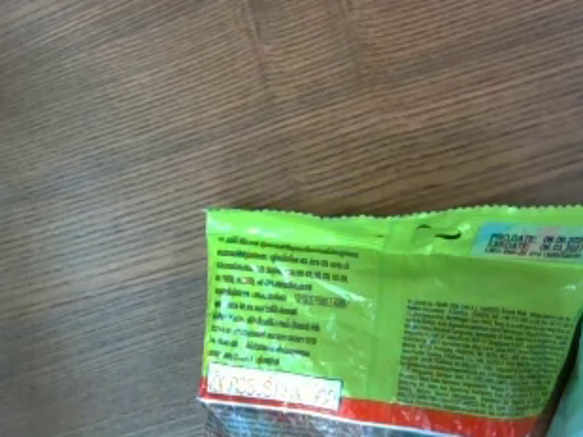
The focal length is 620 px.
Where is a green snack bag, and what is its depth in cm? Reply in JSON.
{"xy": [395, 321], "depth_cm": 22.0}
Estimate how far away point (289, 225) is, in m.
0.225
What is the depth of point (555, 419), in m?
0.224
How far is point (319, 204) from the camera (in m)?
0.247
